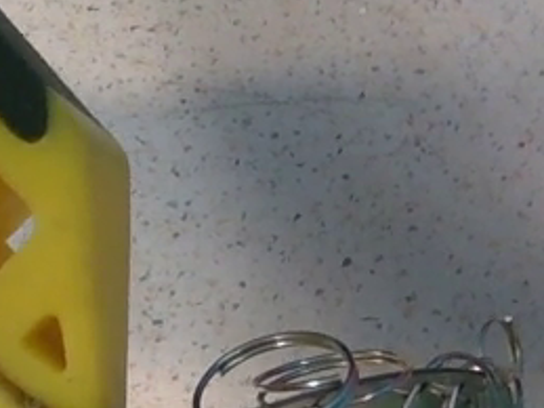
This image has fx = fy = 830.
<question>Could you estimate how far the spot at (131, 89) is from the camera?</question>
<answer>It's 36.9cm away.</answer>
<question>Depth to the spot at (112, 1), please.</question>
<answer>40.1cm or so.</answer>
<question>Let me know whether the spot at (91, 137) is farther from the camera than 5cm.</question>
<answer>yes</answer>
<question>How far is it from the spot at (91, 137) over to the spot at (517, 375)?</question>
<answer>Straight line: 23.2cm.</answer>
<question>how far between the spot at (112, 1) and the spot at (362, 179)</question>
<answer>Best guess: 15.8cm.</answer>
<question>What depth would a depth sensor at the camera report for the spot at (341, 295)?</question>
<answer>It's about 30.5cm away.</answer>
